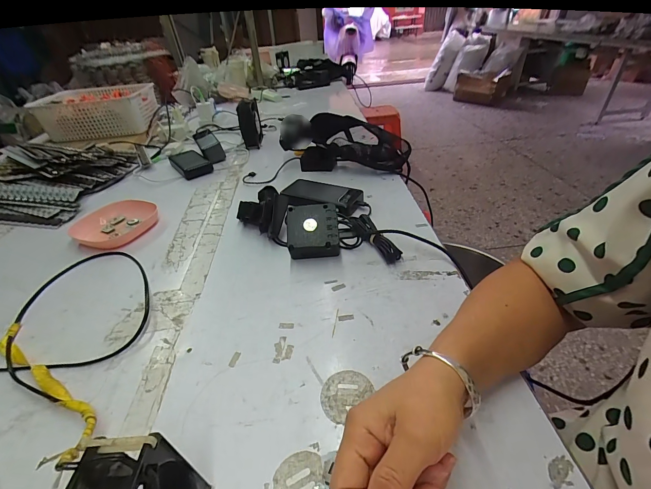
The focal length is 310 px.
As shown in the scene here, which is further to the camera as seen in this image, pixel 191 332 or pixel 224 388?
pixel 191 332

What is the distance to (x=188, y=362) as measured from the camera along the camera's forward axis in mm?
364

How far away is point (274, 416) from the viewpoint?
1.006ft

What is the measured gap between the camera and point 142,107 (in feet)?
4.066

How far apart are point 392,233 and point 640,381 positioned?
31.1 cm

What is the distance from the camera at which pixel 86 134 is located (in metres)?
1.190

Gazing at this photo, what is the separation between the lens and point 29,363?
1.235 feet

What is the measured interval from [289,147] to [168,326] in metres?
0.497

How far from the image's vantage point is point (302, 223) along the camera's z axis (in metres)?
0.470

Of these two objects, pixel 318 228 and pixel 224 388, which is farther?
pixel 318 228

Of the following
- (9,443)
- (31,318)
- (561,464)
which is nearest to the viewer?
(561,464)

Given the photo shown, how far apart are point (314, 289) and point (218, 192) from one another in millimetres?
408

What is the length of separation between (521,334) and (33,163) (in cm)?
104.8

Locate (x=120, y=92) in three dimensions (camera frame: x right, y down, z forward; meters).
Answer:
(-0.859, -0.638, 1.304)

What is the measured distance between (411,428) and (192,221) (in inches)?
21.96

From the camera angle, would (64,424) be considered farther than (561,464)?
Yes

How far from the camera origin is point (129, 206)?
0.653 meters

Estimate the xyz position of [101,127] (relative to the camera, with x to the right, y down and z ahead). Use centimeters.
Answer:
(-85.0, -44.4, 117.8)

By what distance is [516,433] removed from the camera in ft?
0.907

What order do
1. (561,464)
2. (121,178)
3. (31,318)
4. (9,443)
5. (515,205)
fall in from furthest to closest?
(515,205) → (121,178) → (31,318) → (9,443) → (561,464)

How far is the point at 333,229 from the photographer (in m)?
0.460

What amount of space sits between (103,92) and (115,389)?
1.438m

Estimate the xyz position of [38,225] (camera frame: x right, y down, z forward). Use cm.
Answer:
(-60.0, -3.9, 64.8)
